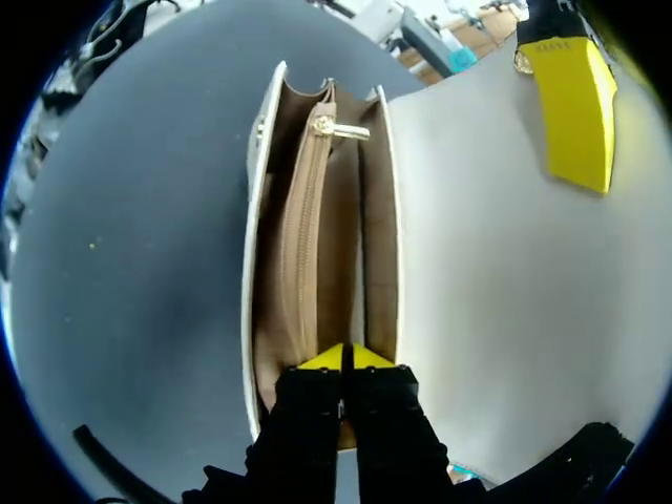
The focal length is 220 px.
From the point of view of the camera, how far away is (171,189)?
0.141 metres

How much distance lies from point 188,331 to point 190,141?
0.566 feet

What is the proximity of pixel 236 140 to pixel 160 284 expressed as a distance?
0.152 m

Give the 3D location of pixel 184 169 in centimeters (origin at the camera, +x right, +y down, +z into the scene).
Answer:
(-14.6, -8.2, 14.8)

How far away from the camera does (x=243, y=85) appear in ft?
0.581

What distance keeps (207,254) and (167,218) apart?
50mm

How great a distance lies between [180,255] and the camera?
0.147 m

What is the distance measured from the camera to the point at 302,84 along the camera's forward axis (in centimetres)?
22.6

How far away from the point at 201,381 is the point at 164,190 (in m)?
0.170

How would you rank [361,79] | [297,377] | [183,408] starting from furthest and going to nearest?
[361,79] > [183,408] > [297,377]

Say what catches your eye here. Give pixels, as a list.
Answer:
- zip [305,230]

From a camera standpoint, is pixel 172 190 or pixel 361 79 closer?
pixel 172 190

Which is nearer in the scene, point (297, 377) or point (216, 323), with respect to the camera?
point (297, 377)

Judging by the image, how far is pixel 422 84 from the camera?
17.86 inches

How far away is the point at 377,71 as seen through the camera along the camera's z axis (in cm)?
32.9

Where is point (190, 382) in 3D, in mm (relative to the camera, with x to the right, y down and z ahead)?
(-137, 106, 138)

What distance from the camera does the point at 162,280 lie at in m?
0.135

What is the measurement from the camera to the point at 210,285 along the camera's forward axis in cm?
16.2
